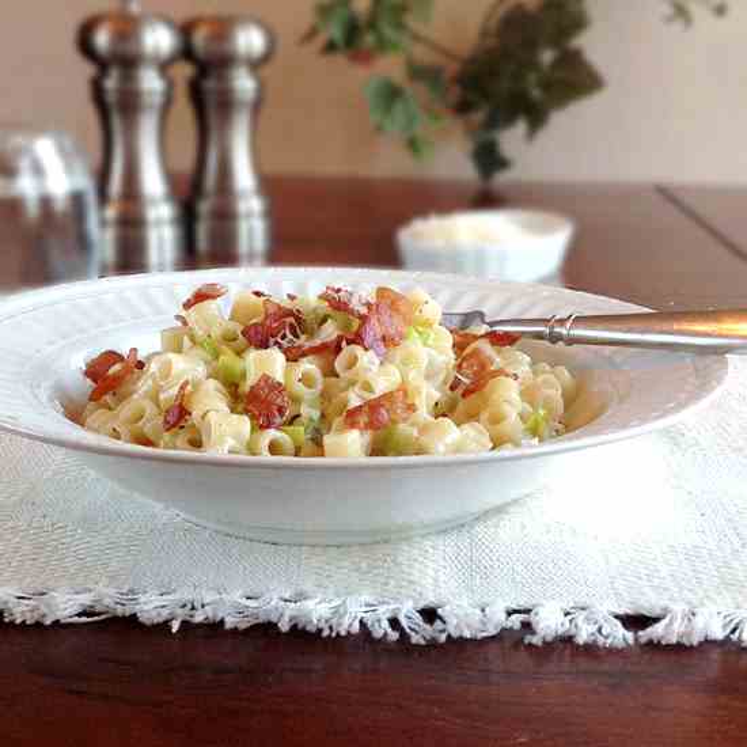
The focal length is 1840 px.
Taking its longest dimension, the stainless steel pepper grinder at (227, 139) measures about 139 mm.
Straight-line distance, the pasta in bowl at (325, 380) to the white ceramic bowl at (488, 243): 365 mm.
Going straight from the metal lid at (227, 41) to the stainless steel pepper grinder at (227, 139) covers 59 mm.
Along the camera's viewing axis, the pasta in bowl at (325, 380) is 633 mm out.
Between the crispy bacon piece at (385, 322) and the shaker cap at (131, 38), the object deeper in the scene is the shaker cap.
